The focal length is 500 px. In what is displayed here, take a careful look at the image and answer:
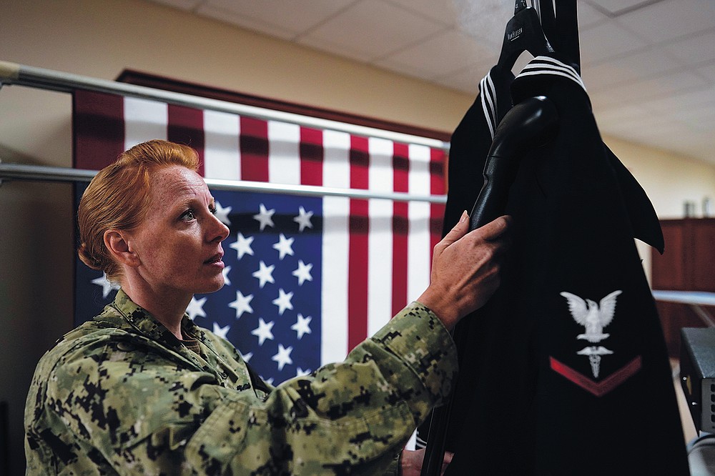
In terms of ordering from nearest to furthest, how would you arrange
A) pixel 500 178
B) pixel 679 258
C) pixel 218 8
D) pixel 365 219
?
pixel 500 178, pixel 365 219, pixel 218 8, pixel 679 258

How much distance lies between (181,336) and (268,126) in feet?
3.25

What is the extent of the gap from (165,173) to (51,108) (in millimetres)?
1509

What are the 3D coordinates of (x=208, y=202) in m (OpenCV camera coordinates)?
(-0.30, -0.07, 1.00)

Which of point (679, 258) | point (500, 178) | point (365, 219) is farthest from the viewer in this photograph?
point (679, 258)

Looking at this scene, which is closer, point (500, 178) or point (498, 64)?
point (500, 178)

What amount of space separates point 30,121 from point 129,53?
55cm

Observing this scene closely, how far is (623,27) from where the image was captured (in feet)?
9.34

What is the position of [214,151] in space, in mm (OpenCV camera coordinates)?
(-488, -298, 1710)

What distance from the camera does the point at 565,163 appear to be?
60cm

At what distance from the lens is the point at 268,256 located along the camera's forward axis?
177cm

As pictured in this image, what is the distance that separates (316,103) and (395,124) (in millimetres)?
613

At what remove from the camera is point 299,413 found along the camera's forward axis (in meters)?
0.60

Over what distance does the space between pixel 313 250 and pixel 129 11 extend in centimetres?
149

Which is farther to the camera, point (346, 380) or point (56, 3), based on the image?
point (56, 3)

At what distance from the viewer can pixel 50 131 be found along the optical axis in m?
2.08

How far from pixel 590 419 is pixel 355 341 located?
4.87 ft

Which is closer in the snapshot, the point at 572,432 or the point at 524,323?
the point at 572,432

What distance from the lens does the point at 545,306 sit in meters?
0.58

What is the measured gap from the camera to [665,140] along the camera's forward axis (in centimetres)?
602

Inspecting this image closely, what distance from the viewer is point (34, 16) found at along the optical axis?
2.07 meters

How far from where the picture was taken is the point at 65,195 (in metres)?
1.99

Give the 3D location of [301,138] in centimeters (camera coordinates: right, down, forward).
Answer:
(-21, -38, 189)
